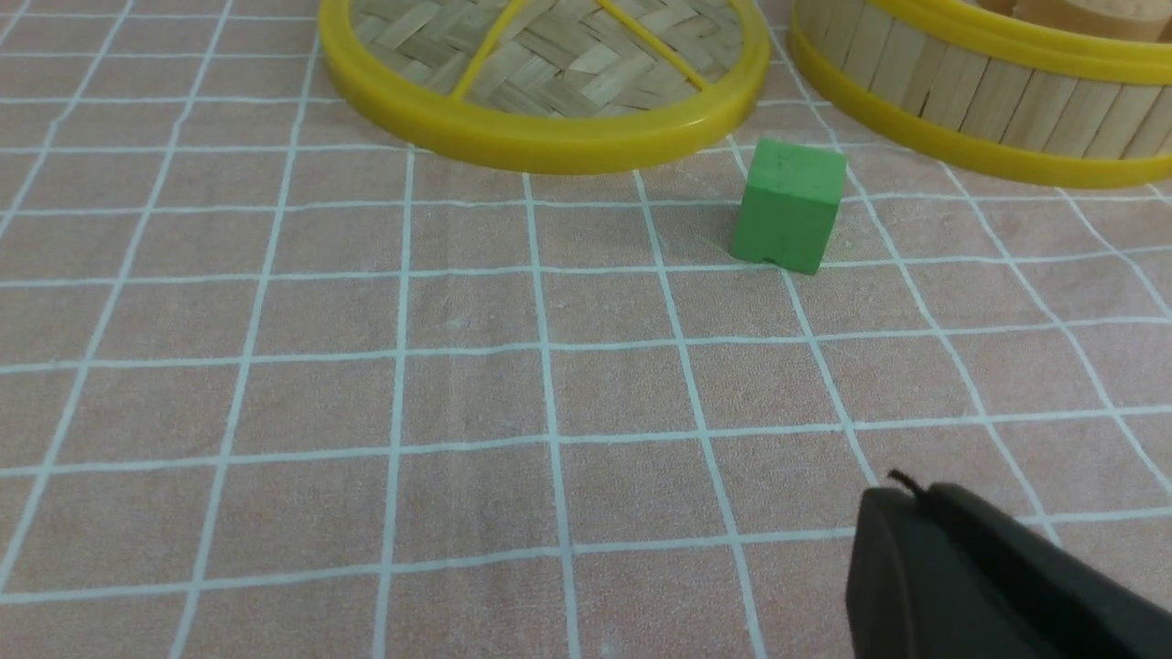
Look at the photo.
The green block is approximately 35 mm in width.
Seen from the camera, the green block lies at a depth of 308 mm.
